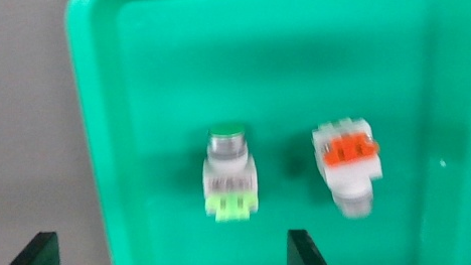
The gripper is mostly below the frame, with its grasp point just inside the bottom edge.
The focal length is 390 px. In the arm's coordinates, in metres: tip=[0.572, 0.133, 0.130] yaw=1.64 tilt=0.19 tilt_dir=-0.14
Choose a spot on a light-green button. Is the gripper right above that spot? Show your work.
Light-green button: pixel (228, 177)
Spot straight below the gripper: (191, 147)
Offset right in the image ~ 0.026 m
Offset up in the image ~ -0.012 m
Image right, in the arm's axes = (cos(yaw), sin(yaw)) = (cos(1.64), sin(1.64)) = (-0.069, 0.998)
Image up, in the arm's axes = (-sin(yaw), cos(yaw)) = (-0.998, -0.069)
Move = offset right * image right + offset up * image up = 0.026 * (-0.069, 0.998) + (-0.012) * (-0.998, -0.069) = (0.010, 0.027) m
Target = tip + move = (0.572, 0.133) + (0.010, 0.027) = (0.582, 0.160) m
Distance to move = sqrt(0.010**2 + 0.027**2) = 0.029 m
Lined up (within 0.02 m)? 0.029 >= 0.02, so no
